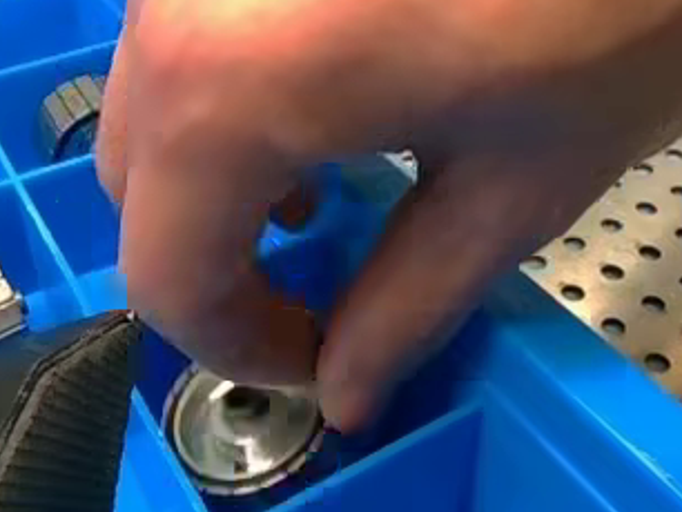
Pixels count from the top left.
Work out how much farther the metal rollers near column 235, row 426 lies from the camera than the spot at pixel column 190, row 252 does. I need it in metres. Round it. Answer: 0.05
How far off is the spot at pixel column 54, row 3 from whoever took this picture? I need it in metres. Round it. Answer: 0.29
Please compute the straight-line distance between the metal rollers near column 235, row 426 and the spot at pixel column 197, row 257. I need it in metres. Round it. Answer: 0.06
How far is it from the spot at pixel column 458, row 230 over to the spot at pixel column 248, row 199? I need it in metres. Round it. Answer: 0.03
Say whether the spot at pixel column 273, row 390 sits closer to the lens than the spot at pixel column 538, row 404 does. Return a boolean. Answer: false
What's the z-distance of the spot at pixel column 197, row 257 from the camera? I need it in metres. Round it. Answer: 0.13
How distant is the spot at pixel column 273, row 390 from the spot at pixel column 190, row 252? I need it in metres. Round it. Answer: 0.07
I need to know: is the spot at pixel column 458, row 230 over 0.21 m from the camera? Return a boolean. Answer: false
